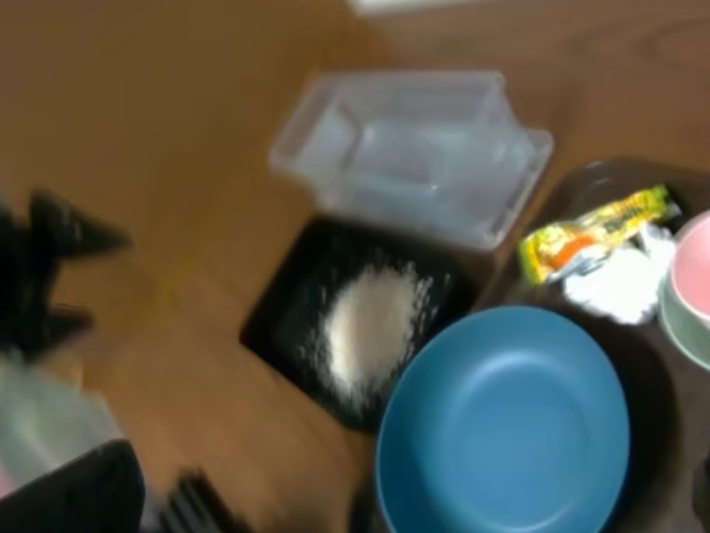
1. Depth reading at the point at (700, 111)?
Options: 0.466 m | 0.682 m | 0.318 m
0.466 m
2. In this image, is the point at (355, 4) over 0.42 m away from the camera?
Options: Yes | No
Yes
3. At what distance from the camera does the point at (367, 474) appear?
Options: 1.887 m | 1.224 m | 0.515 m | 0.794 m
0.515 m
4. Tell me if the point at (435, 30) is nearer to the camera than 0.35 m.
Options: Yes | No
No
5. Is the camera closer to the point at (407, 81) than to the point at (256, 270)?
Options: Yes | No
Yes
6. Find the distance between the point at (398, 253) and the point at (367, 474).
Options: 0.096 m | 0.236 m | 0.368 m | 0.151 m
0.236 m
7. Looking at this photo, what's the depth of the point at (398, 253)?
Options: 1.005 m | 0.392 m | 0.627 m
0.627 m
